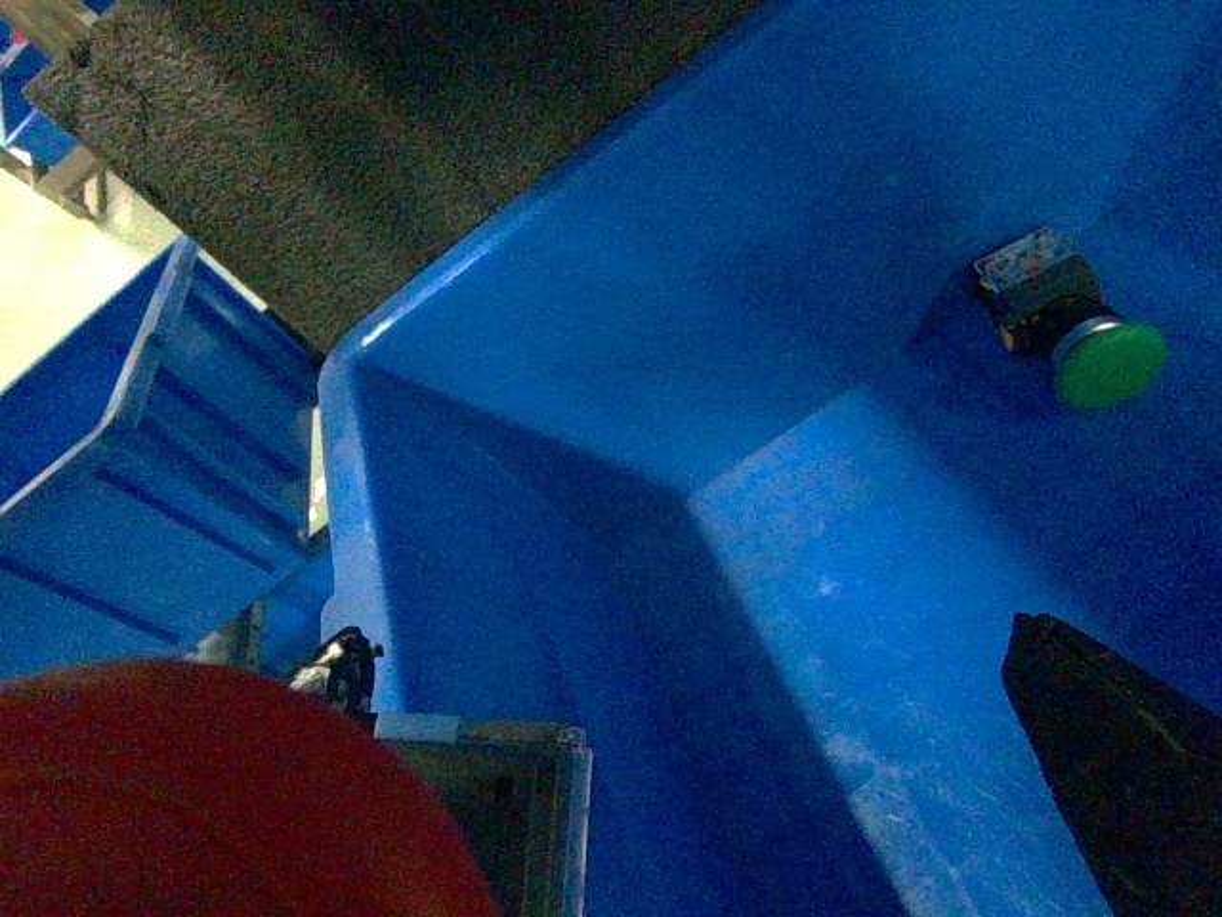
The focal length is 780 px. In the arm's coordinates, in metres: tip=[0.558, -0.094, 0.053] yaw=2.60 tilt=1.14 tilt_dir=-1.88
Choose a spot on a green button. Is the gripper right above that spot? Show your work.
Green button: at (1117, 362)
Going straight down, the gripper lands at: (933, 813)
Gap right in the picture ≈ 0.095 m
Gap up in the picture ≈ 0.137 m
Picture right, in the arm's axes = (cos(yaw), sin(yaw)) = (cos(2.60), sin(2.60)) = (-0.857, 0.516)
Picture up, in the arm's axes = (-sin(yaw), cos(yaw)) = (-0.516, -0.857)
Move = gap right × picture right + gap up × picture up = 0.095 × (-0.857, 0.516) + 0.137 × (-0.516, -0.857) = (-0.152, -0.068) m
New position = tip + move = (0.558, -0.094) + (-0.152, -0.068) = (0.406, -0.162) m
Length of the move = √((-0.152)² + (-0.068)²) = 0.167 m
Lined up (within 0.02 m)? 0.167 ≥ 0.02, so no
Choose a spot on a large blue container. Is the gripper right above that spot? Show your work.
Large blue container: at (701, 476)
Going straight down, the gripper lands at: (933, 813)
Gap right in the picture ≈ -0.072 m
Gap up in the picture ≈ 0.151 m
Picture right, in the arm's axes = (cos(yaw), sin(yaw)) = (cos(2.60), sin(2.60)) = (-0.857, 0.516)
Picture up, in the arm's axes = (-sin(yaw), cos(yaw)) = (-0.516, -0.857)
Move = gap right × picture right + gap up × picture up = -0.072 × (-0.857, 0.516) + 0.151 × (-0.516, -0.857) = (-0.016, -0.167) m
New position = tip + move = (0.558, -0.094) + (-0.016, -0.167) = (0.542, -0.261) m
Length of the move = √((-0.016)² + (-0.167)²) = 0.168 m
Lined up (within 0.02 m)? 0.168 ≥ 0.02, so no
